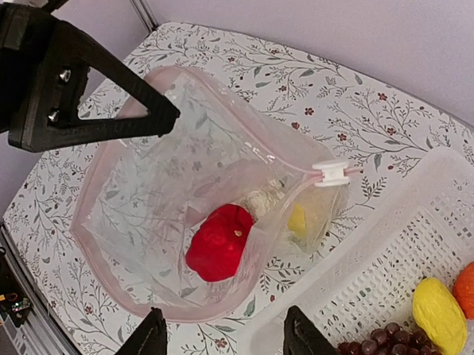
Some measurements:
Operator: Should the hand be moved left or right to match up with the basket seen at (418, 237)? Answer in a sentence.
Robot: To grasp the basket, the jaws have to slide right.
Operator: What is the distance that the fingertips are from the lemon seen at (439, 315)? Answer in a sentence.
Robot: The Euclidean distance from the gripper fingertips to the lemon seen at (439, 315) is 12.0 inches.
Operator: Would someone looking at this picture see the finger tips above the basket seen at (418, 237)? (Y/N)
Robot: N.
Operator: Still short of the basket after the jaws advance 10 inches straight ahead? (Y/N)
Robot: N
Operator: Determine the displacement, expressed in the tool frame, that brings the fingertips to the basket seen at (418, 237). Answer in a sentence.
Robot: The TCP reaches the basket seen at (418, 237) after a tool-frame translation of 11.0 inches right, 4.6 inches down and 7.1 inches forward.
